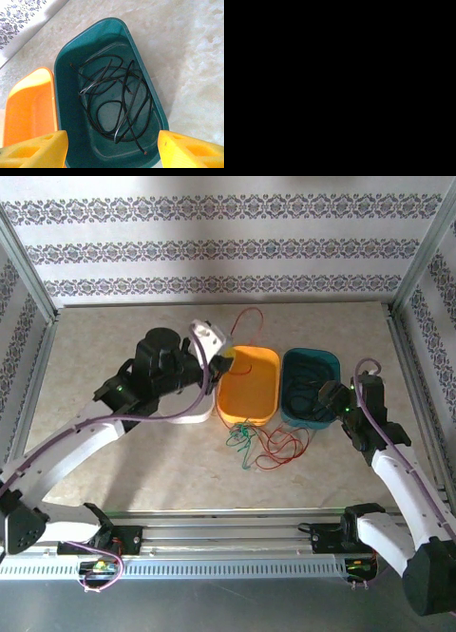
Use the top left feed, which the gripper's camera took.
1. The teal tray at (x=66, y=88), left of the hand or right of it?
Left.
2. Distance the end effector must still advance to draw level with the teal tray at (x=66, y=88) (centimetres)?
Approximately 17.7 centimetres.
